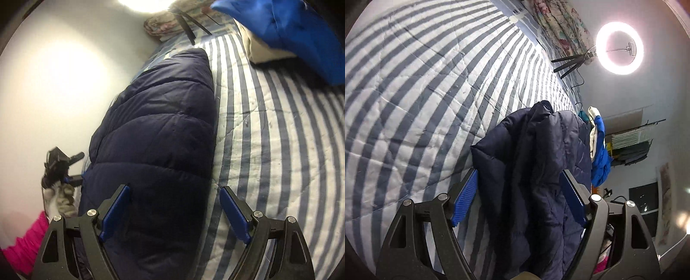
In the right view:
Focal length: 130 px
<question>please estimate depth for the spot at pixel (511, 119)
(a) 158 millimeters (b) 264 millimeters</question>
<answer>a</answer>
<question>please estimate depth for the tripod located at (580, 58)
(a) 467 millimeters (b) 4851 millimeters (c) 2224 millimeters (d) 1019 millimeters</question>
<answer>a</answer>
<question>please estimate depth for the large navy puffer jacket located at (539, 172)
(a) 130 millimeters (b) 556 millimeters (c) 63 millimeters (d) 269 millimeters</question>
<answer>a</answer>
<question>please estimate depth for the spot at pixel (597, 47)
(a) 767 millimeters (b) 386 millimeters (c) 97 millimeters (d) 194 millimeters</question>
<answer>b</answer>
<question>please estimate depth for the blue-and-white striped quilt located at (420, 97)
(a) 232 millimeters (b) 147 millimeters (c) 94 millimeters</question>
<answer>c</answer>
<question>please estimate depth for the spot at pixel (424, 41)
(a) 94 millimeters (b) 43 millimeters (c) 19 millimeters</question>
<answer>a</answer>
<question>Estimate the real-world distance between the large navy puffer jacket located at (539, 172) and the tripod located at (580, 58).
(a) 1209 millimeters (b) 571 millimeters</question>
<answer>b</answer>
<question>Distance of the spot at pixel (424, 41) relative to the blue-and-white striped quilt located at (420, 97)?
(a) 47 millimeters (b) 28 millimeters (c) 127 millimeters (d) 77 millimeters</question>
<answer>d</answer>
